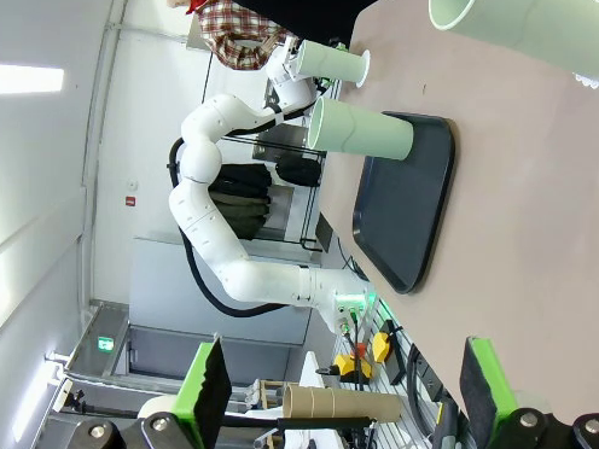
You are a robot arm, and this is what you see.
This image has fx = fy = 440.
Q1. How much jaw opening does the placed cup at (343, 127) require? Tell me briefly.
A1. Something like 71 mm.

